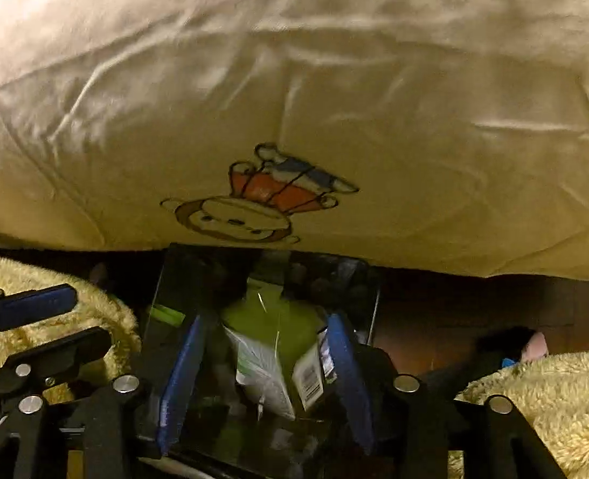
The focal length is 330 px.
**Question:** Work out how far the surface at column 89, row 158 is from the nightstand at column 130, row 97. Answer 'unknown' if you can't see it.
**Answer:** unknown

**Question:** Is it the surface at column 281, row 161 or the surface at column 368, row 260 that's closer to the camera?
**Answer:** the surface at column 281, row 161

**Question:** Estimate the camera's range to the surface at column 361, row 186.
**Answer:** about 0.134 metres

